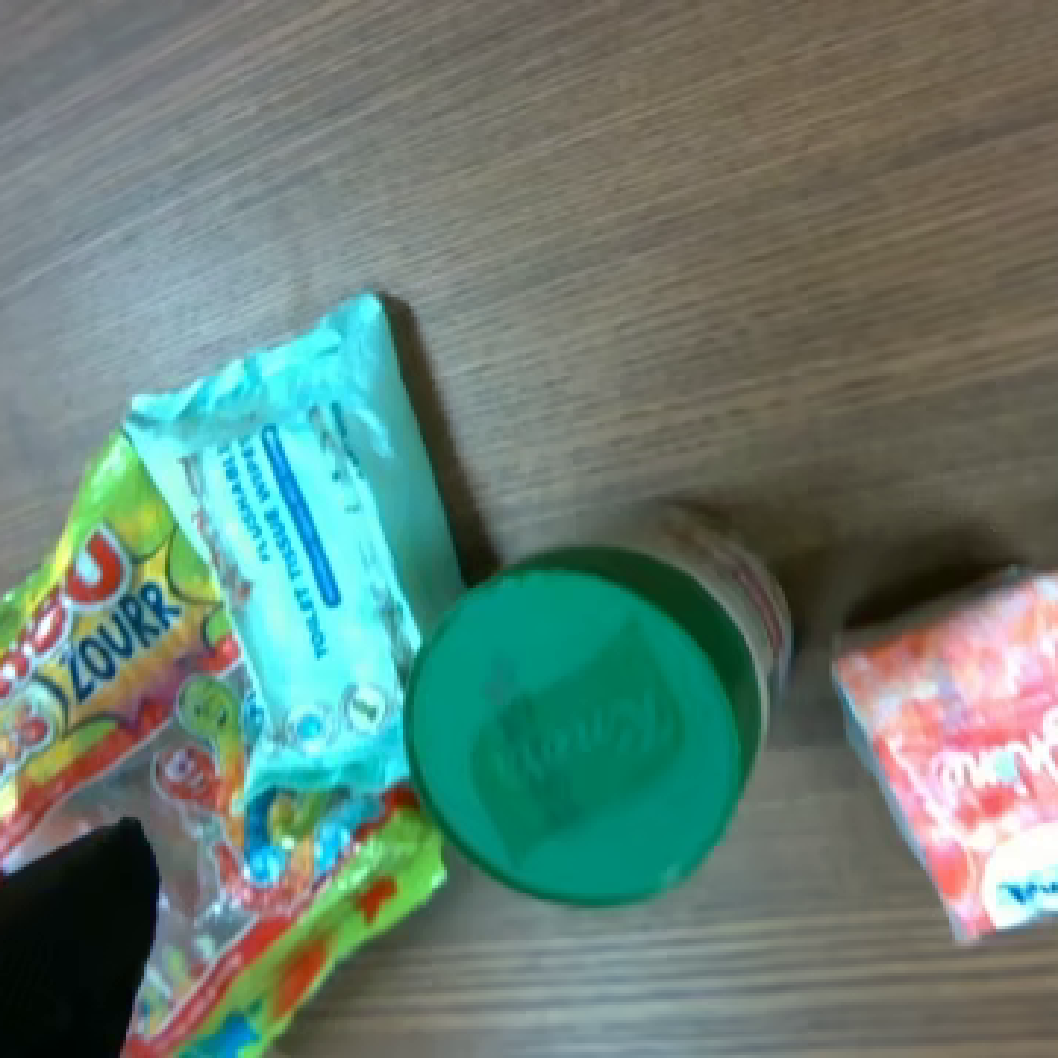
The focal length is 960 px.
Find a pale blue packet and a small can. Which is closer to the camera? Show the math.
Pale blue packet: pixel (277, 445), depth ~ 24.1 cm
Small can: pixel (598, 677), depth ~ 17.1 cm
Depths: 17.1 < 24.1
Answer: small can
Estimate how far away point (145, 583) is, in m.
0.271
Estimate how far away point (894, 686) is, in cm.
21.0
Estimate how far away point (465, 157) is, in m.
0.250
